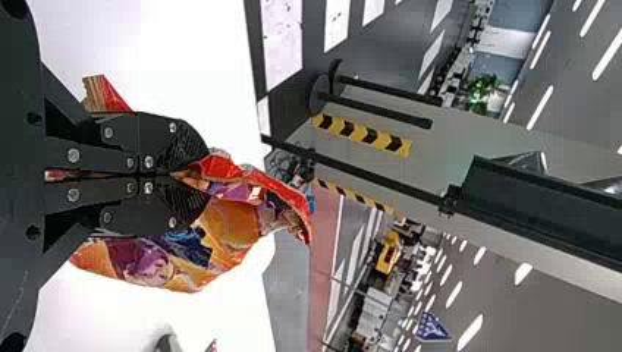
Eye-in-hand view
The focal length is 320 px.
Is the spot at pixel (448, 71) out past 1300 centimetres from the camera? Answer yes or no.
no
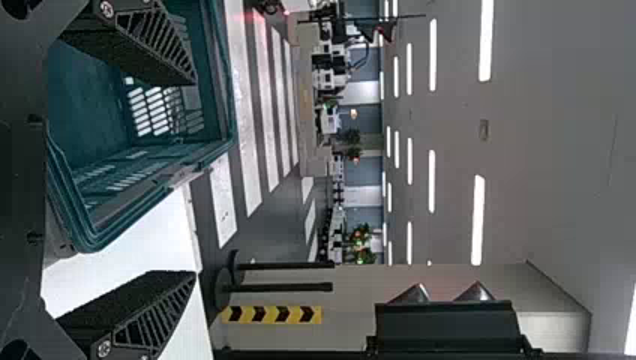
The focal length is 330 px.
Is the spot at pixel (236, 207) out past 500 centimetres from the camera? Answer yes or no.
no
